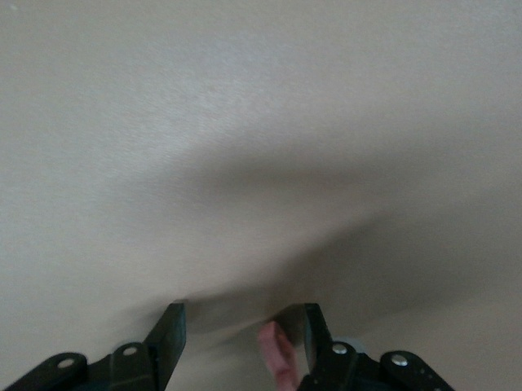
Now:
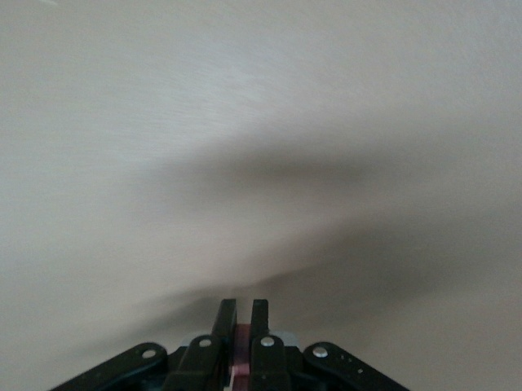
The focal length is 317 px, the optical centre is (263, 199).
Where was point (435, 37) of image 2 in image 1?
[393, 25]
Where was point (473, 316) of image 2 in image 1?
[469, 322]
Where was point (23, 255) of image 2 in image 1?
out of view
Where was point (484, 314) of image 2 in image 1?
[481, 320]
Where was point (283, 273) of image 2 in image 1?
[256, 293]
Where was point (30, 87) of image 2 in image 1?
out of view
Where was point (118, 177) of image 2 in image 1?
[66, 203]
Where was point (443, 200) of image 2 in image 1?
[422, 199]
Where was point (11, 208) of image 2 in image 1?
out of view
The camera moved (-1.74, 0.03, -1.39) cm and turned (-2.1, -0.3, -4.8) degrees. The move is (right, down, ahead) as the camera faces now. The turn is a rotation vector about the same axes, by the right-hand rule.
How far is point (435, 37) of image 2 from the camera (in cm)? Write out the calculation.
Same point in image 1: (393, 25)
Lens distortion: small
Corrected for the turn = (393, 25) rotated by (2.1, 0.3, 4.8) degrees = (413, 21)
Shift in x = 413 - 435 = -22 px
Pixels from centre = 413 - 263 = 150 px
Depth = (focal length · move right - pixels from centre · move ahead) / shift = (317 · (-1.74) - 150 · (-1.39)) / (-22) = (-551.58 - (-208.5)) / (-22) = -343.08 / (-22) = 15.6 cm
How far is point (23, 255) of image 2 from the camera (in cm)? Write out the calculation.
Same point in image 1: out of view, so can't triangulate
Estimated depth ≈ 17.1 cm
